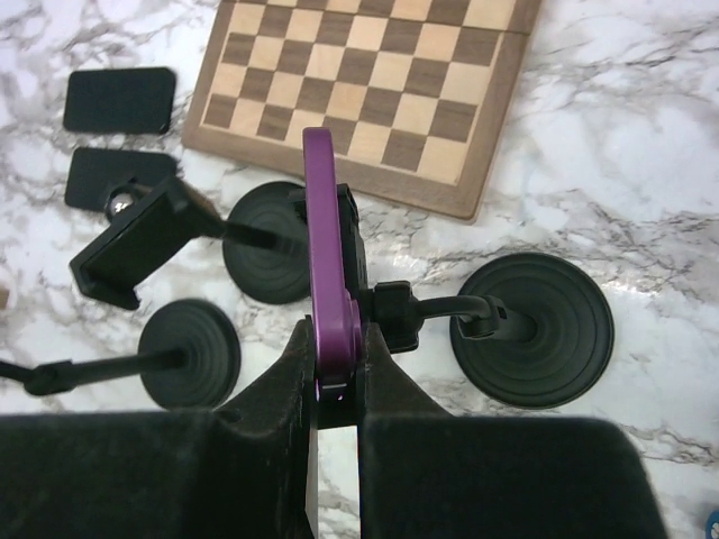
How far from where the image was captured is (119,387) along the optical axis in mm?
458

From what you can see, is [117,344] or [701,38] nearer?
[701,38]

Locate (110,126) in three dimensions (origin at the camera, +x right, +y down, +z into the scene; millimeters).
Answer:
(-276, -159, 478)

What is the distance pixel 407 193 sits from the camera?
34.6 cm

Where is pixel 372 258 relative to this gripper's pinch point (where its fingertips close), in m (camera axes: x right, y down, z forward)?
(0.015, -0.031, 0.229)

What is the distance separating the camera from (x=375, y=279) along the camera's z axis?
37.4cm

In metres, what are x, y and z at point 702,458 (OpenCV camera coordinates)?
(0.228, 0.125, 0.292)

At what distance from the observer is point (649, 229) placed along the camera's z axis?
311 millimetres

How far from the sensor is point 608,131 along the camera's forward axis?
324 mm

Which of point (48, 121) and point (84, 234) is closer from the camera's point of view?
point (84, 234)

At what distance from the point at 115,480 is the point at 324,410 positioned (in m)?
0.09

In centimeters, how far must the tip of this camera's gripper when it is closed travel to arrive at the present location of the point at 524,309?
21.2

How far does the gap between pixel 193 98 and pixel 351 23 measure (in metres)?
0.17

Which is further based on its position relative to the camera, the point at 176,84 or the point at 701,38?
the point at 176,84

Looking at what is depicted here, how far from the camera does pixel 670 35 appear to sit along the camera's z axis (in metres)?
0.32

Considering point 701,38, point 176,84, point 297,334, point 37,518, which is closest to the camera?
point 37,518

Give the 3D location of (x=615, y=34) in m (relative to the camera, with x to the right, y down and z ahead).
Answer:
(0.190, -0.179, 0.327)

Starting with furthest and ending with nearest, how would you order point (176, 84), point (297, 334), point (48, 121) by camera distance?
point (48, 121)
point (176, 84)
point (297, 334)

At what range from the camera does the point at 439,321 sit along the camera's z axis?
35.5 centimetres

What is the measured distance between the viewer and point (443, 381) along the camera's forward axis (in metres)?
0.35

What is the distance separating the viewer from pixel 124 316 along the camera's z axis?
462 mm

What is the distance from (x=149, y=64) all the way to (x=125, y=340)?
298mm

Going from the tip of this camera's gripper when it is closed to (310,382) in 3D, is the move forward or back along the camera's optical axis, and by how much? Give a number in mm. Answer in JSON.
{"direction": "back", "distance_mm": 55}

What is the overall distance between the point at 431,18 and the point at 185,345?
0.36 m

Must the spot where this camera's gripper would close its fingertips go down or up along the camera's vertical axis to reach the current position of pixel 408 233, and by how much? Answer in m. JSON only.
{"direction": "up", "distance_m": 0.052}

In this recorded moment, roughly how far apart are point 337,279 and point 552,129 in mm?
301

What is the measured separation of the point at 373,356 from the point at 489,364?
23.9 cm
